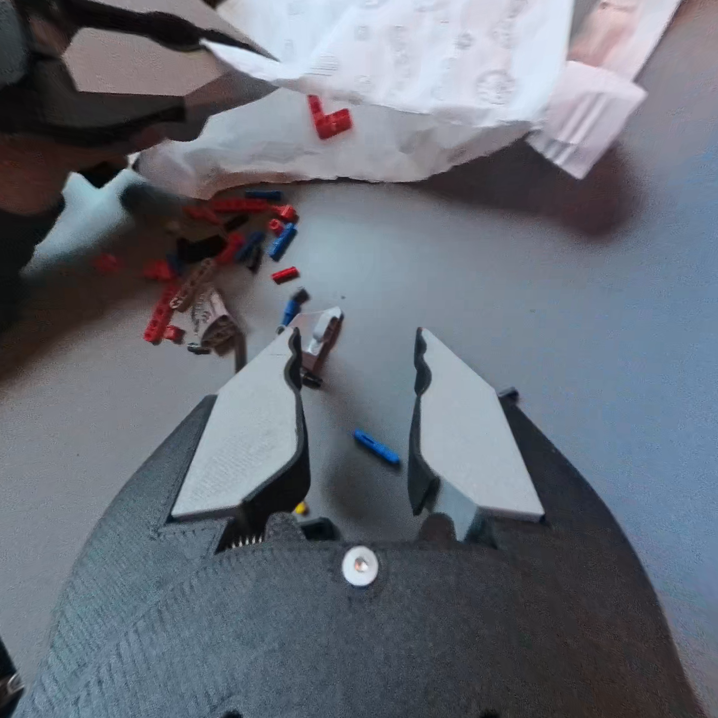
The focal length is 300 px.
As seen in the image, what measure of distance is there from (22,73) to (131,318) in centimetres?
11.7

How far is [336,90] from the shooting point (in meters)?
0.14

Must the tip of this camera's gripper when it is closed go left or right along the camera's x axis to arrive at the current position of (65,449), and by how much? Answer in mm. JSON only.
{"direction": "left", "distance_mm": 177}

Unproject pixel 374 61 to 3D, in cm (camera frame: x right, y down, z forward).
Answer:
(0.7, -13.6, 13.8)

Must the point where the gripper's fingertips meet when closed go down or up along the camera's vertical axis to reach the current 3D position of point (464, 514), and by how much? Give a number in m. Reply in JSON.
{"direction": "down", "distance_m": 0.047}

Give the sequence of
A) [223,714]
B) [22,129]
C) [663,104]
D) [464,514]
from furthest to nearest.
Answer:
[663,104]
[22,129]
[464,514]
[223,714]

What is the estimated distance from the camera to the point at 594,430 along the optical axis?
0.422 ft

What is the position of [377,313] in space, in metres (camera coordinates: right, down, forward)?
(0.010, -0.024, 0.162)

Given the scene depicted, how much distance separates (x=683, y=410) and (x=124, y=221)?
13.35 inches

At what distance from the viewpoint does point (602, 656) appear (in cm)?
4.1

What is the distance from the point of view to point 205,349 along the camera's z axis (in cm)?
17.1

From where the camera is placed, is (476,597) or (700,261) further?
(700,261)

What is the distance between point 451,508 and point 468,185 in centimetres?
17.1

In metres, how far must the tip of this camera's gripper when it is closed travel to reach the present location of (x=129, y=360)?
0.15

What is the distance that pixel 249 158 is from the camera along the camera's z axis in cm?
20.5

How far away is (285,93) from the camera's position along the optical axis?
0.703ft

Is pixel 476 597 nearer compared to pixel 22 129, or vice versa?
pixel 476 597

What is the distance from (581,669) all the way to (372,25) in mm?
219

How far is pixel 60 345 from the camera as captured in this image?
0.20 meters

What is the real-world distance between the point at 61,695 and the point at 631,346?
192 mm

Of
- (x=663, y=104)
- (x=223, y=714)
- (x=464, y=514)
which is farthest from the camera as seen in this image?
(x=663, y=104)

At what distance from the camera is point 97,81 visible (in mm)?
129

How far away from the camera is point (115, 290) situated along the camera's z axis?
0.20 m

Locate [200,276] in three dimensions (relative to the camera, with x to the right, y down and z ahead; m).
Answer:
(-0.101, -0.052, 0.191)

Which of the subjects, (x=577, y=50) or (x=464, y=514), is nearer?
(x=464, y=514)

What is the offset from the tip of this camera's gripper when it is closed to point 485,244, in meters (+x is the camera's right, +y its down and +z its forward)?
(0.067, -0.046, 0.006)

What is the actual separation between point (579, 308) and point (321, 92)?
160 millimetres
